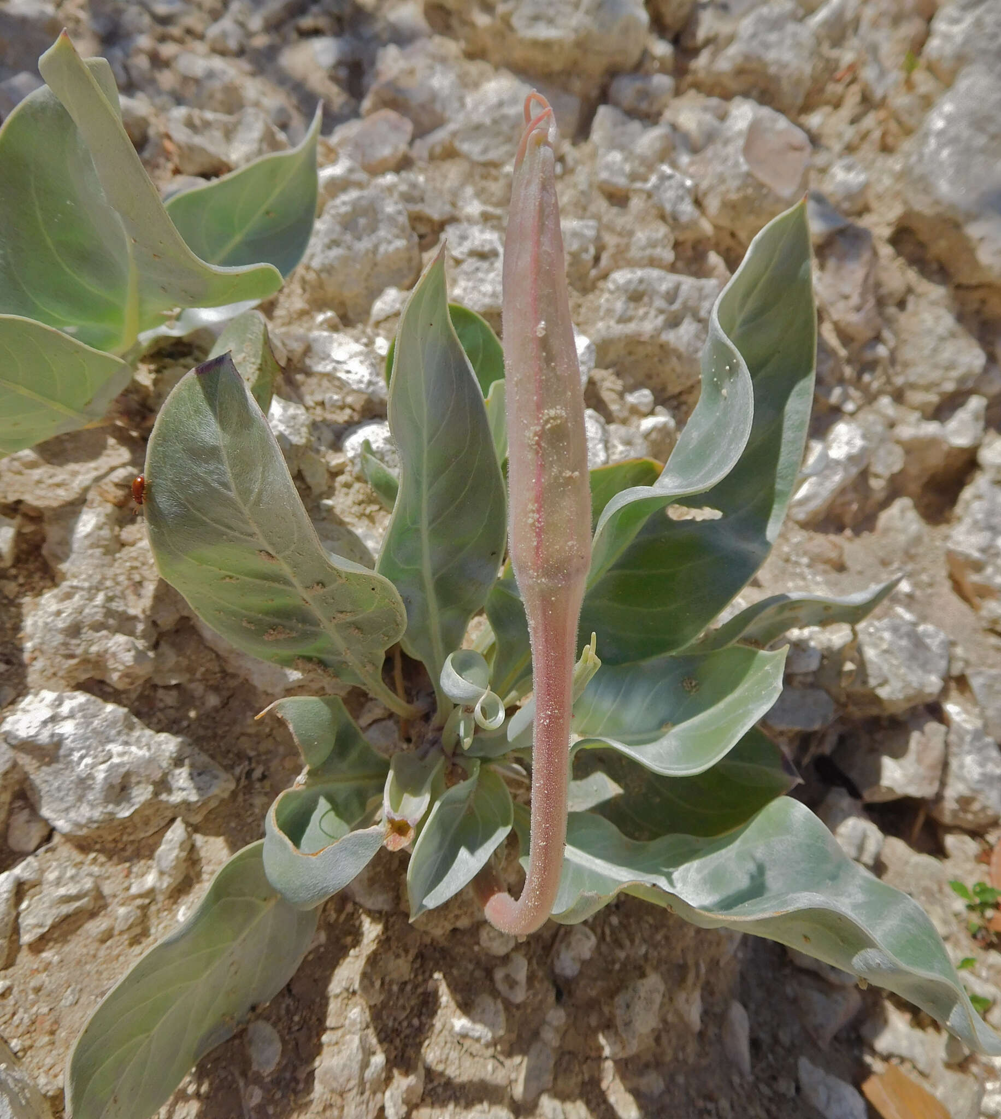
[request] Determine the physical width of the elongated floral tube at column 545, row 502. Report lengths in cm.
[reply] 0.9
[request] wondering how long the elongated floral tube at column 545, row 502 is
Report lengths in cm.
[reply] 10.0
